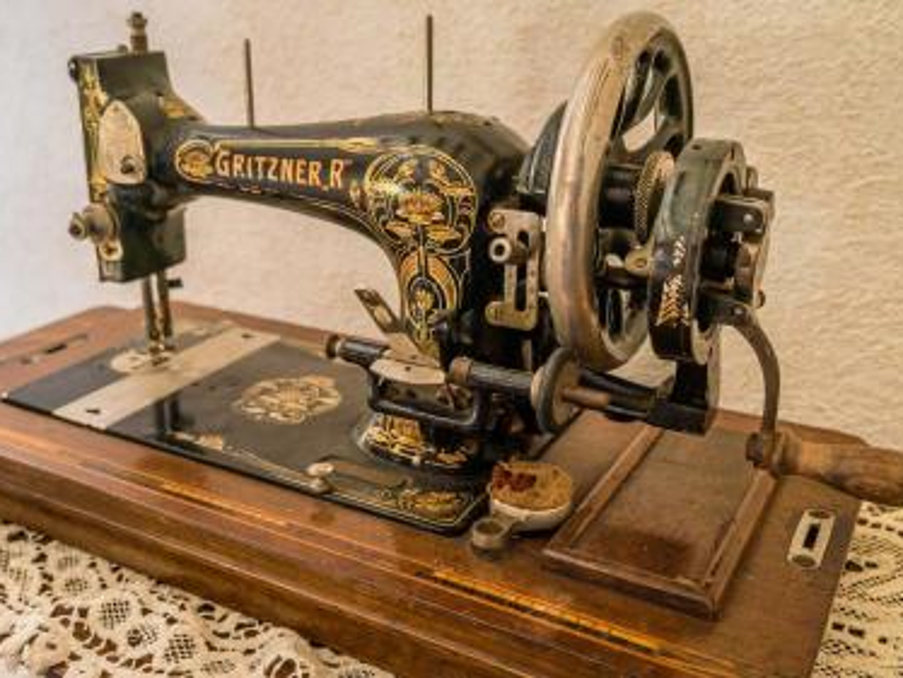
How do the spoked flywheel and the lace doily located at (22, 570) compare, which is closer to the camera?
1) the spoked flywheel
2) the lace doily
1)
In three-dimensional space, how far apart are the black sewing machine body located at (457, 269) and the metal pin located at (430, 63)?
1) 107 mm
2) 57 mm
1)
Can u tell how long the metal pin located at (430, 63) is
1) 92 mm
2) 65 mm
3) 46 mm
3)
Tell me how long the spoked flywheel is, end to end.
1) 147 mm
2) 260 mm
1)
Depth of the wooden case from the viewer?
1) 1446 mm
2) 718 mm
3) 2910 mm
2)
